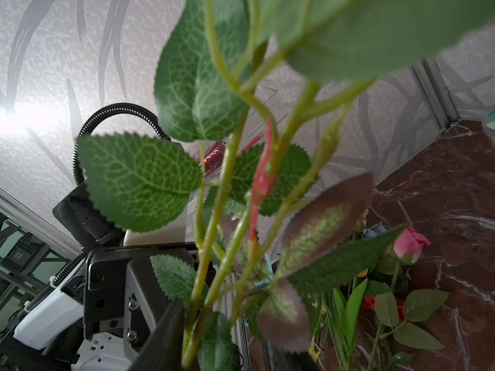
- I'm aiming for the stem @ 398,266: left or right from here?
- right
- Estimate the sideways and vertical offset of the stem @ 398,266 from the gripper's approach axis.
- right by 29.2 centimetres, down by 17.6 centimetres
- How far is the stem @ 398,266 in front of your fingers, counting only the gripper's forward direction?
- ~19.4 centimetres
